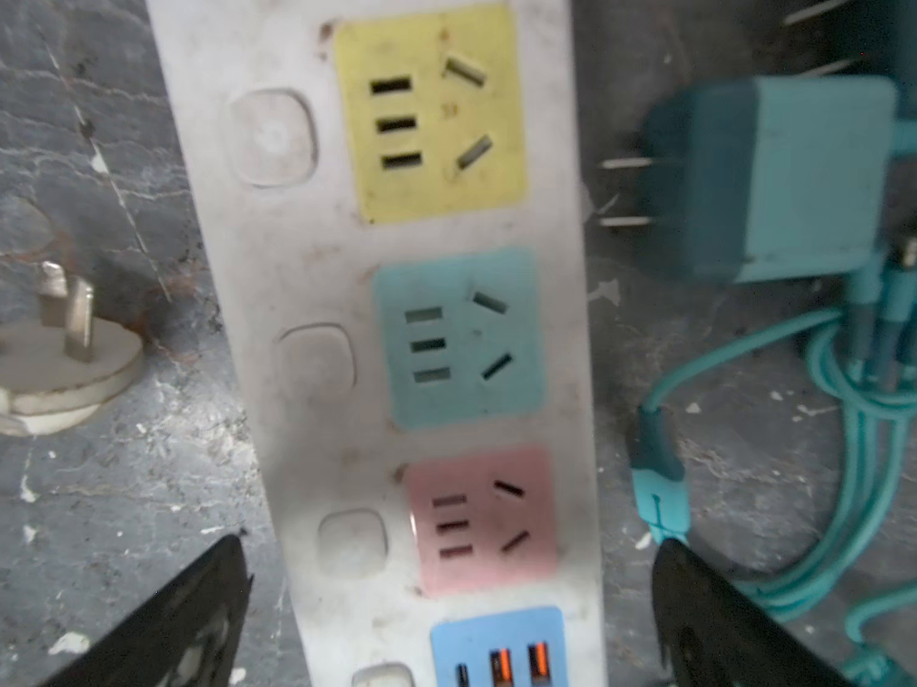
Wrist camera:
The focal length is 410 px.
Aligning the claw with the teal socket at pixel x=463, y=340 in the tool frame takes 0 cm right and 4 cm up.
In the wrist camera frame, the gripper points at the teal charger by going up.
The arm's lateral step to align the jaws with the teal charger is 7 cm right.
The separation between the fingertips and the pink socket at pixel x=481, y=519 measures 1 cm.
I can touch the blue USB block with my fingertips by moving 1 cm right, 3 cm down and 0 cm back.
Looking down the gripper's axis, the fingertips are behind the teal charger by 3 cm.
